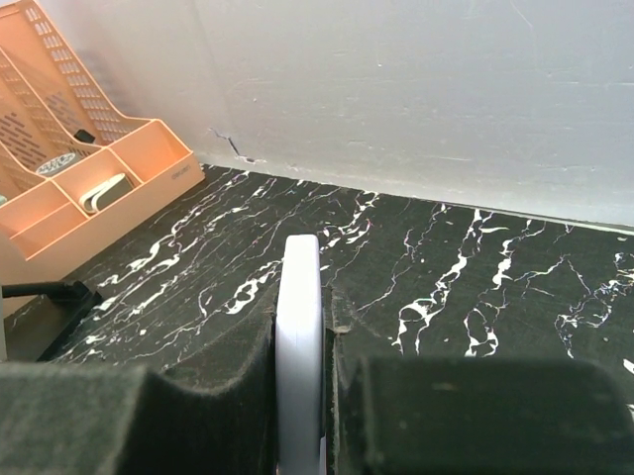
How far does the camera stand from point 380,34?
0.386 metres

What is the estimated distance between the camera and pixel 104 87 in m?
0.792

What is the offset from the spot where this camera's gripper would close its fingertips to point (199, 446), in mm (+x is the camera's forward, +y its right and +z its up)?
(-100, -10, -5)

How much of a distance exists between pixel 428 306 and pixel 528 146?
0.543ft

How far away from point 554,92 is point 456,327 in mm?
195

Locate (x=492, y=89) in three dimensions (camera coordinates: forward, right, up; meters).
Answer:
(0.351, 0.146, 0.123)

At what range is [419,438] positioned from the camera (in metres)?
0.029

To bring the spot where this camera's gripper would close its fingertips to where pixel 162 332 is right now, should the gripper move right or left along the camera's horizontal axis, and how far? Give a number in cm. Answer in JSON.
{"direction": "left", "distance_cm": 13.3}

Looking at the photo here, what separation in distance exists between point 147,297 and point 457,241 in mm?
306

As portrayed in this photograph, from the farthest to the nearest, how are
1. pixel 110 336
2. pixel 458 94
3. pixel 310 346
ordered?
pixel 110 336
pixel 458 94
pixel 310 346

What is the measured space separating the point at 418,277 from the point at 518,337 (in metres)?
0.092

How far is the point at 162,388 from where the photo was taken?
39mm

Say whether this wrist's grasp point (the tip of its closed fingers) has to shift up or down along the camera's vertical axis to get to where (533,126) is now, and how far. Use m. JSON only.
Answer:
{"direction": "up", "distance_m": 0.111}

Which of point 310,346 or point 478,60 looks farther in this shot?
point 478,60

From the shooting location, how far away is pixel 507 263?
0.331 m

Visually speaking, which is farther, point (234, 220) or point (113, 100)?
point (113, 100)

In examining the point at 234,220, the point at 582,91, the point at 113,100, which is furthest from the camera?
the point at 113,100

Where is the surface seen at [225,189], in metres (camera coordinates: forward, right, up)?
(0.582, -0.123, 0.064)

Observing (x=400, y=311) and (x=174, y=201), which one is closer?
(x=400, y=311)

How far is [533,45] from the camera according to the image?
313mm

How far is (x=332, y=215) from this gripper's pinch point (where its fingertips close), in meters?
0.311

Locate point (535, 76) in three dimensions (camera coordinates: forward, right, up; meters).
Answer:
(0.325, 0.168, 0.124)

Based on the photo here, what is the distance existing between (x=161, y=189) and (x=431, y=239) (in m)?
0.378

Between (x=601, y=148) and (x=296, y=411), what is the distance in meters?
0.338

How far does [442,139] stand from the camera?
40.8cm

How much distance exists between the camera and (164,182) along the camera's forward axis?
585 mm

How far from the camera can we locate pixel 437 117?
1.306ft
